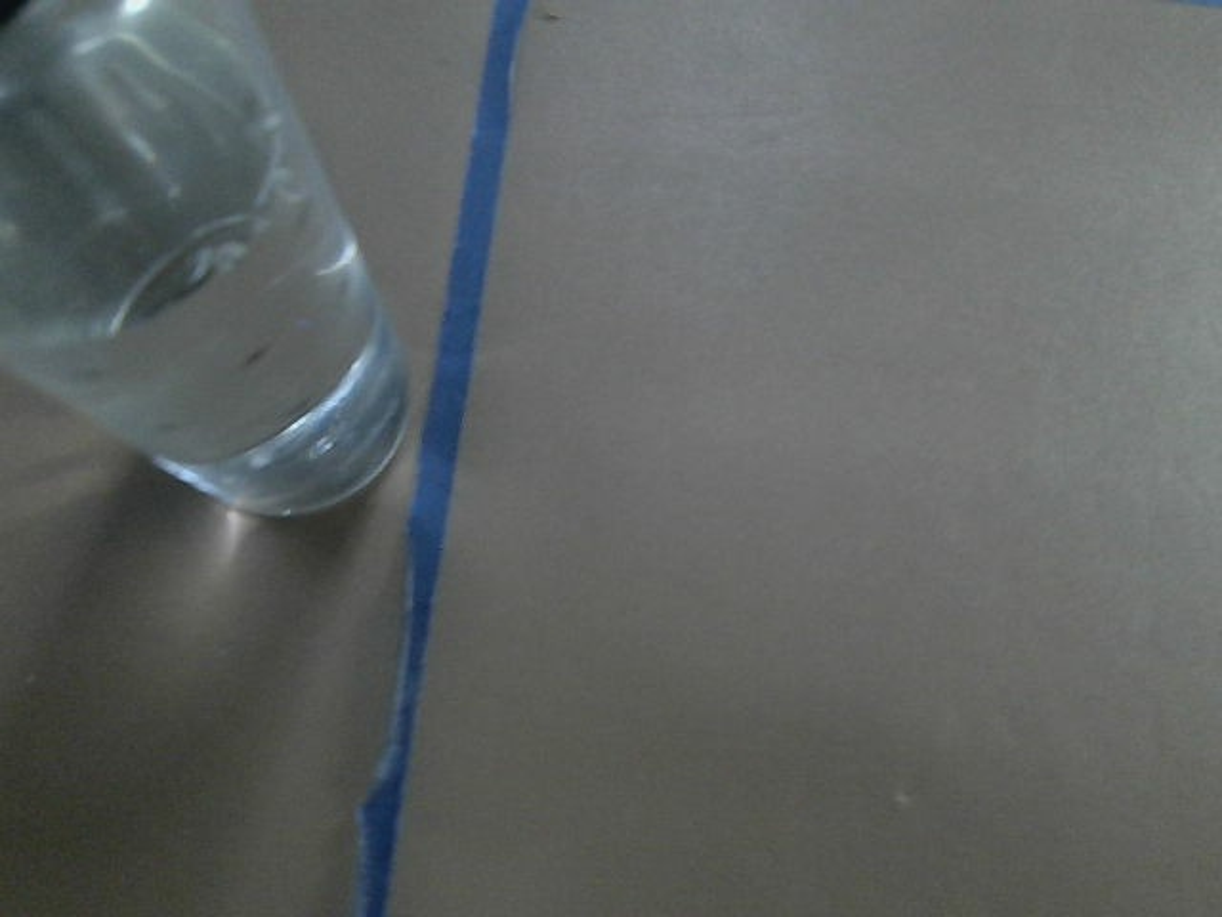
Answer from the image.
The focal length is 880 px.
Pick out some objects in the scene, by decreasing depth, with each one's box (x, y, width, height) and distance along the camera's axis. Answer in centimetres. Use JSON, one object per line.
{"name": "blue tape", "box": [357, 0, 172, 917], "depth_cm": 22.1}
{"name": "clear glass of water", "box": [0, 0, 407, 516], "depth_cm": 12.9}

